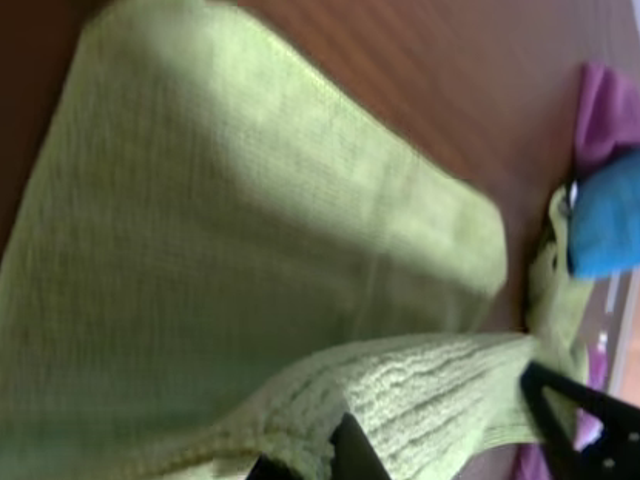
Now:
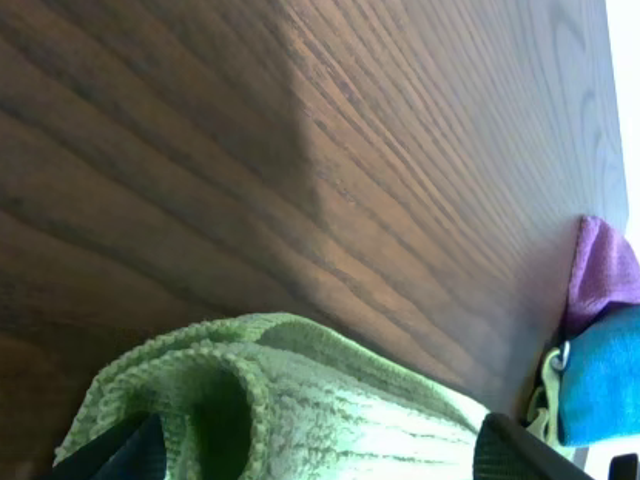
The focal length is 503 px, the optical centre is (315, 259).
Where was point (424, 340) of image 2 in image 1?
[410, 122]
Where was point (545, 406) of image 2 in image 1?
[553, 240]
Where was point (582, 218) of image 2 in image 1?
[584, 65]
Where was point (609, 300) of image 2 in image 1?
[616, 141]
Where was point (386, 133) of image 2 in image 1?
out of view
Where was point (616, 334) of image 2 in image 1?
[623, 172]
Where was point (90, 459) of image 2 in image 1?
on the gripper
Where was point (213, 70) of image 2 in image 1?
out of view
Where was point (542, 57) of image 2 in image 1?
out of view
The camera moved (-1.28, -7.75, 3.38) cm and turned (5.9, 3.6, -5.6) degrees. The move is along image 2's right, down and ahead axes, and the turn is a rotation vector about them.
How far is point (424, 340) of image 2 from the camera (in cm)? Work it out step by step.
Same point in image 1: (410, 122)
Lens distortion: small
With the camera's turn undone = (410, 122) rotated by (-5.9, -3.6, 5.6) degrees = (386, 185)
Shift in y = 185 - 340 = -155 px
Pixels from centre = 185 - 259 = -74 px
Depth = (focal length * move down - pixels from centre * move ahead) / shift = (503 * (-7.75) - (-74) * 3.38) / (-155) = (-3898.25 - (-250.12)) / (-155) = -3648.13 / (-155) = 23.5 cm
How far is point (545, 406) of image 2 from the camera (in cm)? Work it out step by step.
Same point in image 1: (553, 240)
Lens distortion: small
With the camera's turn undone = (553, 240) rotated by (-5.9, -3.6, 5.6) degrees = (514, 313)
Shift in y = 313 - 406 = -93 px
Pixels from centre = 313 - 259 = 54 px
Depth = (focal length * move down - pixels from centre * move ahead) / shift = (503 * (-7.75) - 54 * 3.38) / (-93) = (-3898.25 - 182.52) / (-93) = -4080.77 / (-93) = 43.9 cm
